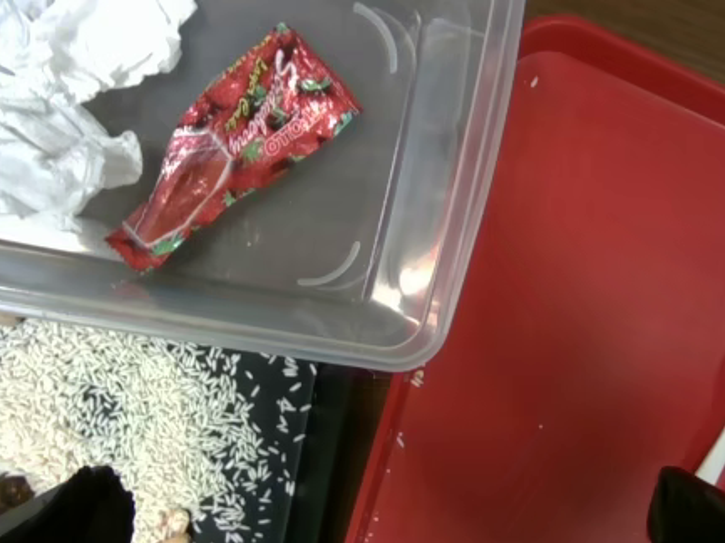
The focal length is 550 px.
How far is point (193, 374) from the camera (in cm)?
27.9
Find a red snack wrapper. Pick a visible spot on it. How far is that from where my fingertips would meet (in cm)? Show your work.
Where the fingertips would meet: pixel (386, 495), depth ≈ 9.5 cm
Red snack wrapper: pixel (235, 146), depth ≈ 25.9 cm
Ahead = object depth − fingertip depth = 25.9 − 9.5 = 16.4 cm
Right of the fingertips ≈ -7.4 cm
Down from the fingertips ≈ -10.9 cm
Distance = √(ahead² + right² + down²) = √(16.4² + (-7.4)² + (-10.9)²) = 21.0 cm
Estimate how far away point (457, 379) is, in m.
0.314
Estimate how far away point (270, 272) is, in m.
0.281
